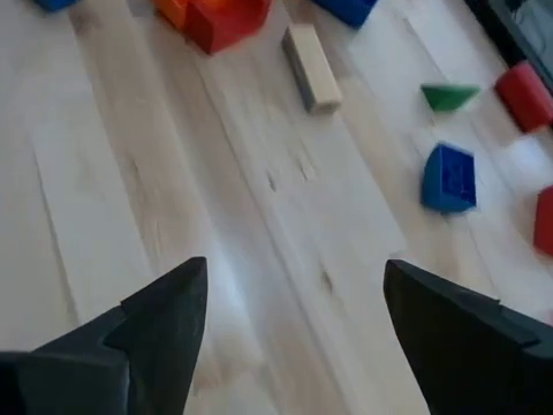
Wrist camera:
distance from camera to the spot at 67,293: 19.8 centimetres.
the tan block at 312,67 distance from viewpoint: 29.4 centimetres.
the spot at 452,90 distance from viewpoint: 32.1 centimetres.
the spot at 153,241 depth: 22.2 centimetres.
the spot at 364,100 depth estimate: 31.7 centimetres.
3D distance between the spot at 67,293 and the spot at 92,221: 4.2 centimetres.
